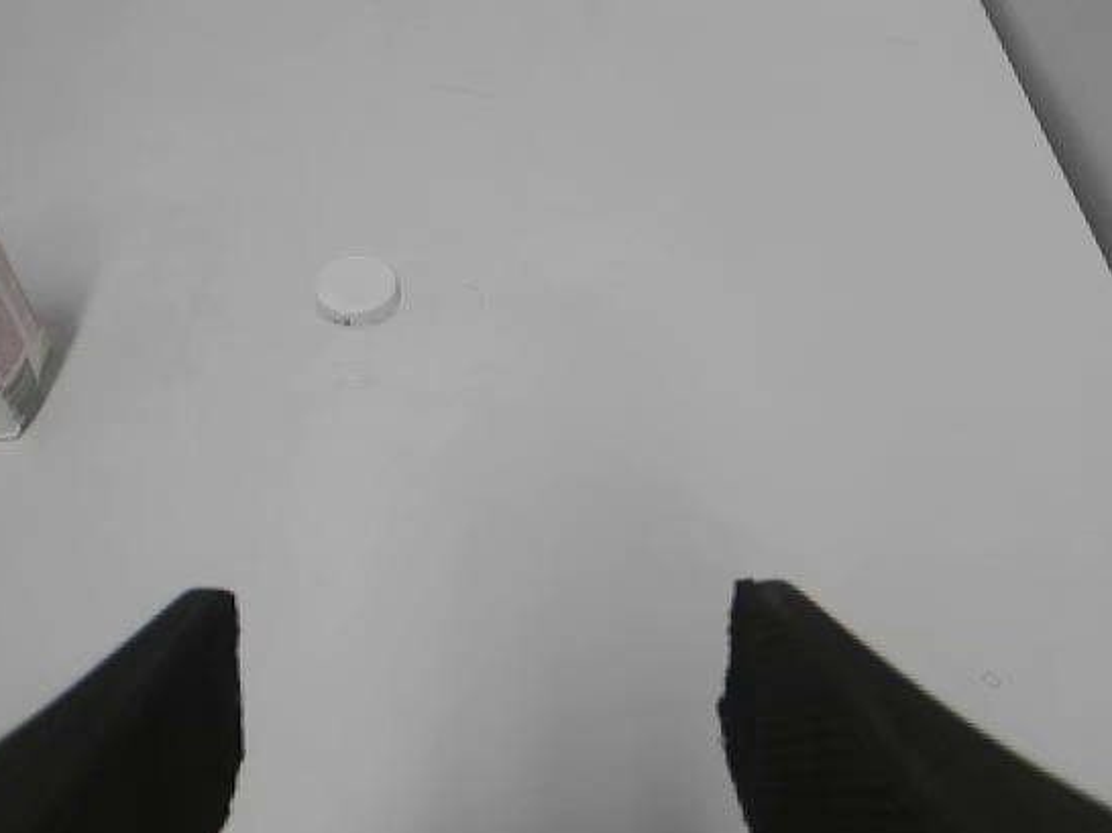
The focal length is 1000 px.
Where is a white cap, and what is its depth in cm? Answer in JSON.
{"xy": [357, 286], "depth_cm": 47.4}
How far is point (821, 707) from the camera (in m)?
0.09
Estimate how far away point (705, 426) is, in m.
0.43
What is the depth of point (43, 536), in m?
0.40
